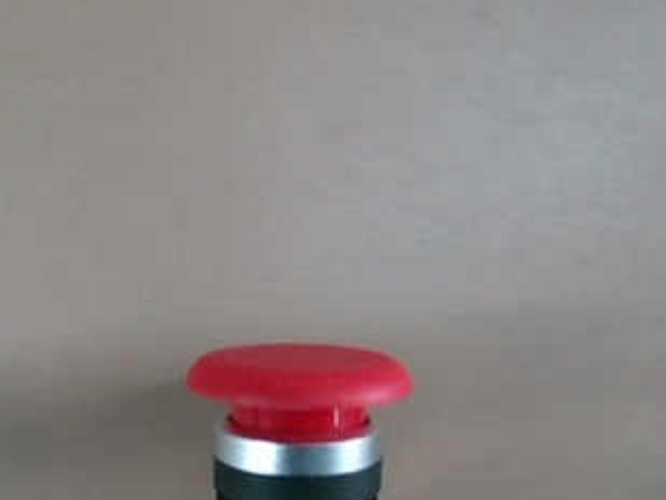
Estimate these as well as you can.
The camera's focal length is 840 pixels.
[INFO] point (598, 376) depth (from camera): 21.5cm
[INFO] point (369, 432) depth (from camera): 13.8cm
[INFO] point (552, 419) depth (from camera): 21.5cm
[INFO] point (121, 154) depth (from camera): 22.2cm
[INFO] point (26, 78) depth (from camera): 22.3cm
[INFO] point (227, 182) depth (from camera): 22.0cm
